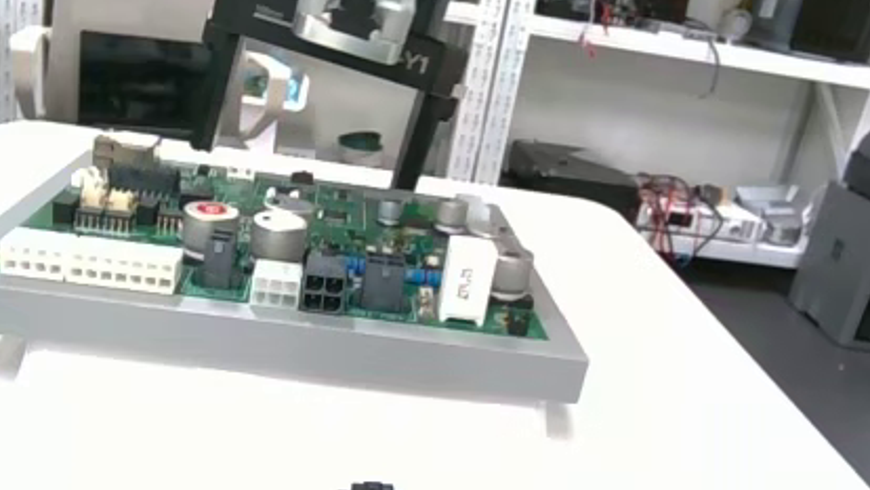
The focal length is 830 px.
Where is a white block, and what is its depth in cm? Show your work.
Pixel: (467, 276)
Edge pixels: (460, 317), (475, 239)
Size in pixels = √((475 - 460)² + (317 - 239)²) = 79 px
True size ≈ 2.5 cm
Depth = focal length · true size / size in pixels = 830 · 2.5 / 79 = 26.3 cm
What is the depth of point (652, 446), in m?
0.509
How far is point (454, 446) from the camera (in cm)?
25.8
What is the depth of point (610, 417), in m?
0.534
